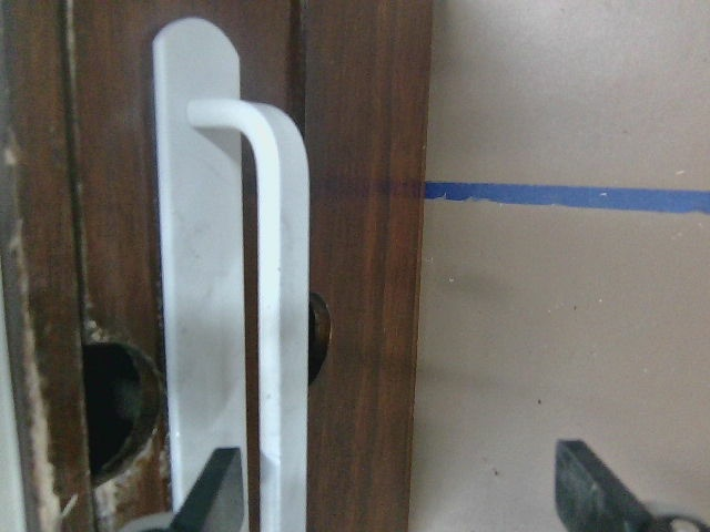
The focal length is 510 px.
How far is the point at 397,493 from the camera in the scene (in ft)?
0.97

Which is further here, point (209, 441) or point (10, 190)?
point (209, 441)

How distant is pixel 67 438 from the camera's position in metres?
0.12

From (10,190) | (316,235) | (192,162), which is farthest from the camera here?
(316,235)

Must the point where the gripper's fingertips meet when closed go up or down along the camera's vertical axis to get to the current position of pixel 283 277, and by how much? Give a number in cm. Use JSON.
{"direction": "up", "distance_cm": 5.6}

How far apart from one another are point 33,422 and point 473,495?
0.24m

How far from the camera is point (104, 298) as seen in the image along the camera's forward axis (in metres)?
0.13

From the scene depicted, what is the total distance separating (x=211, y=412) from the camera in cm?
15.6

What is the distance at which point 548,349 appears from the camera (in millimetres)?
260

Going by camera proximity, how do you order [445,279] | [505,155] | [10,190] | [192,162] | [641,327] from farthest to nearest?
[445,279] > [505,155] > [641,327] > [192,162] > [10,190]

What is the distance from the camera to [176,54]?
0.13 meters

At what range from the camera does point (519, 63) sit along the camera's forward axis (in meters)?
0.25

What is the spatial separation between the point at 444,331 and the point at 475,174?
8.9cm

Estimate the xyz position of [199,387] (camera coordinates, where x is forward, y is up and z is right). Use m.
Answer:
(0.151, -0.037, -0.048)

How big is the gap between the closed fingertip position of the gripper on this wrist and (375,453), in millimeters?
112

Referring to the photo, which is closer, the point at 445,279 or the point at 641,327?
the point at 641,327

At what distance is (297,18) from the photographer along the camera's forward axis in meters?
0.17

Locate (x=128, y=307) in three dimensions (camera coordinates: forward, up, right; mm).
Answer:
(134, -12, -61)

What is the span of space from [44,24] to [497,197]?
0.21 m

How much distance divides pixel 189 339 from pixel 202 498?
0.05 metres

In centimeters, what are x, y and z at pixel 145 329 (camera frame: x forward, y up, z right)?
(13.9, -1.8, -5.8)

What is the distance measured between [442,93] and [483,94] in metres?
0.02

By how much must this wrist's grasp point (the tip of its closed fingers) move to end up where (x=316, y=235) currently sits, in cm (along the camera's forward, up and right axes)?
(3.9, 7.1, -2.8)

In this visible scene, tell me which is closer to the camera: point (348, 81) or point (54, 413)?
point (54, 413)

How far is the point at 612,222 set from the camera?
23.7 centimetres

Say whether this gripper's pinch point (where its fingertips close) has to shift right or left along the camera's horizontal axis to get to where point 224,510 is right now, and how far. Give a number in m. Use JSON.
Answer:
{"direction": "left", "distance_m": 0.044}

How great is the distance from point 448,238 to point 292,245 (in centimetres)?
16.3
